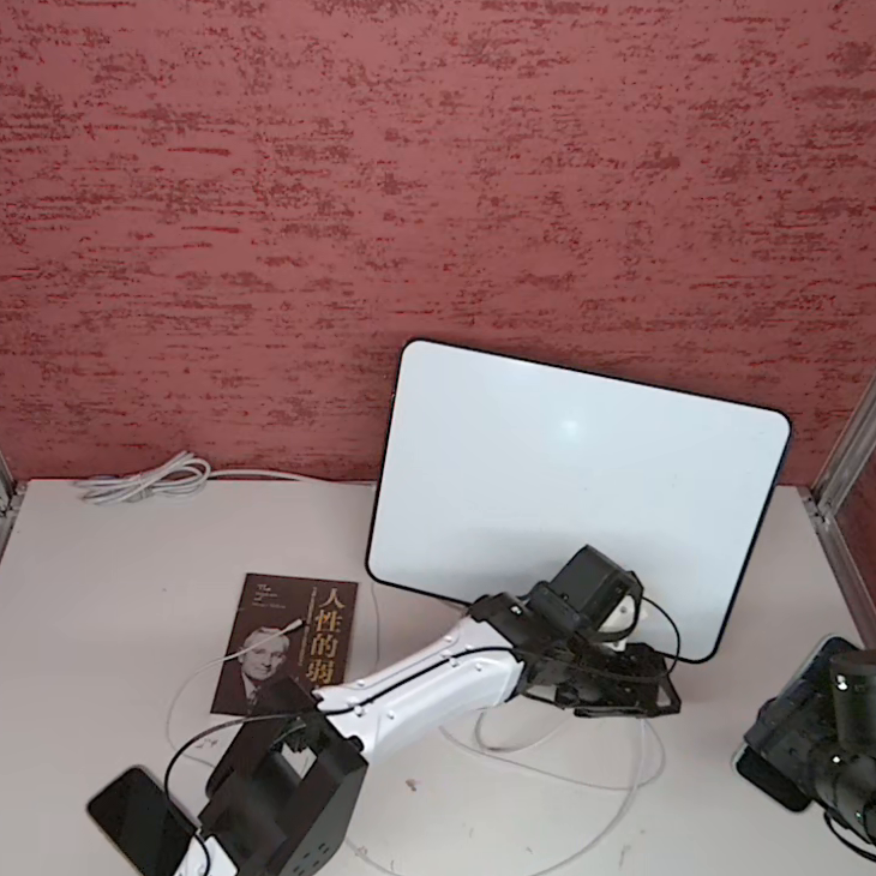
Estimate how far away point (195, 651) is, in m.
1.039
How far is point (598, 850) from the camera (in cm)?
90.3
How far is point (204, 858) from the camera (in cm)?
61.4
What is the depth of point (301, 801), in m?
0.586
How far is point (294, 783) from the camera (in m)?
0.623
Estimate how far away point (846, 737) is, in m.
0.562
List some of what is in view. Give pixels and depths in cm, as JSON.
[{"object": "bundled white cable", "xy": [178, 474], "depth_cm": 122.4}]
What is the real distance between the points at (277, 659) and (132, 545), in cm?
29.8
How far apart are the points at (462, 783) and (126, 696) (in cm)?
40.0
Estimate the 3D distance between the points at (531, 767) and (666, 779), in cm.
14.8
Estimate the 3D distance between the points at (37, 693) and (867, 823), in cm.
85.1
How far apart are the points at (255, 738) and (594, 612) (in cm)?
33.4
